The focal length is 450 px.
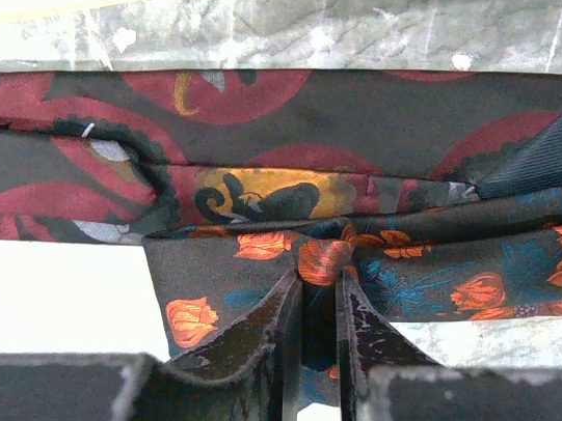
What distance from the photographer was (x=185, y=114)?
161mm

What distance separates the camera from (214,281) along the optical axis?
0.160 metres

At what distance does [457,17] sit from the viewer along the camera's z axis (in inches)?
5.33

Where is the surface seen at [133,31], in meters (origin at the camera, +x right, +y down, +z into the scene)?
(-0.048, -0.059, 0.157)

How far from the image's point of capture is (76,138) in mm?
167

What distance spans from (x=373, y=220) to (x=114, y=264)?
0.113 meters

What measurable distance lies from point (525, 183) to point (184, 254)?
0.120 m

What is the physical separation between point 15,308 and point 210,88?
0.145 m

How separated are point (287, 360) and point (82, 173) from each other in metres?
0.111

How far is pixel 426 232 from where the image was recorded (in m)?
0.151

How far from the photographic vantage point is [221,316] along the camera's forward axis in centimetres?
16.7

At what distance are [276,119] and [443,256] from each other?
0.242 feet

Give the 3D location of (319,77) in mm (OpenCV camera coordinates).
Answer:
(13, -43, 147)

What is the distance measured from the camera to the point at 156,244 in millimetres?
161

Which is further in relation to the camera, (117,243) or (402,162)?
(117,243)

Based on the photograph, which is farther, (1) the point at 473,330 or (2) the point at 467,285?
(1) the point at 473,330

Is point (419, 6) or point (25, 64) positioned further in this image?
point (25, 64)

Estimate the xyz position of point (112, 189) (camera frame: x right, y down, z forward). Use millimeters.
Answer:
(-59, -7, 170)

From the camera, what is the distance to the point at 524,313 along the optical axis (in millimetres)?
163

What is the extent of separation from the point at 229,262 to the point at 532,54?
0.120 metres

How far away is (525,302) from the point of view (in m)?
0.155

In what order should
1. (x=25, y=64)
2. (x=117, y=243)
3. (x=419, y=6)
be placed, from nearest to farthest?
(x=419, y=6) → (x=25, y=64) → (x=117, y=243)

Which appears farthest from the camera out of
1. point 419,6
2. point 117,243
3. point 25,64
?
point 117,243
